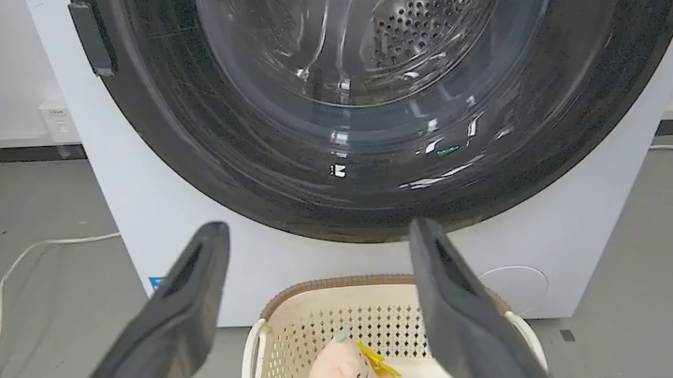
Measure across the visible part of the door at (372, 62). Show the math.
Physical size ≈ 47.4 cm
Edge pixels: (89, 62), (659, 62)
Size in the image = 659 − 89 = 570 px
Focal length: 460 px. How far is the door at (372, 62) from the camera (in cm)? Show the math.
Depth = focal length × physical size ÷ size in the image = 460 × 47.4 ÷ 570 = 38.3 cm
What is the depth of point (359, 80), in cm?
48.4
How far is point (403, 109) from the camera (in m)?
0.49
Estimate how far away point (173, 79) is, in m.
0.42
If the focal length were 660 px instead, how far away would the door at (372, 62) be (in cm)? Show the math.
Depth = focal length × physical size ÷ size in the image = 660 × 47.4 ÷ 570 = 54.9 cm
